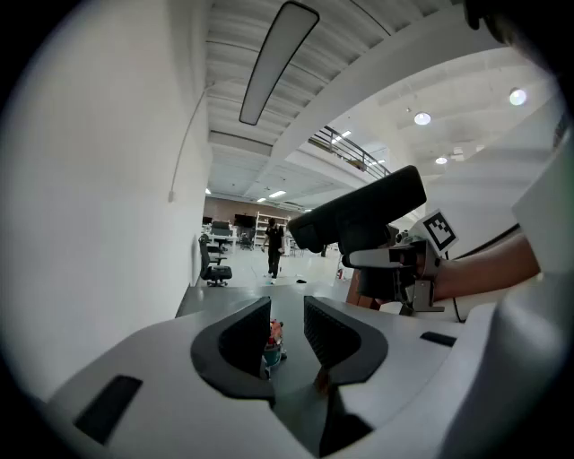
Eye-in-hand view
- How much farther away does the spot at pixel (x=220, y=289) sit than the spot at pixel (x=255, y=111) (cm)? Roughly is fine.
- 100 centimetres
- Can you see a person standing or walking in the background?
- Yes, there is a person in dark clothes in the background.
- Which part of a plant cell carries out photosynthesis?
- The chloroplast
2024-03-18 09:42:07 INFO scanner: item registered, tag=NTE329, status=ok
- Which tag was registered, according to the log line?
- The registered tag is NTE329.
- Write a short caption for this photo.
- Gripper view across a bright, open workspace
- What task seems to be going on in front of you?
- Reaching toward a small colorful object
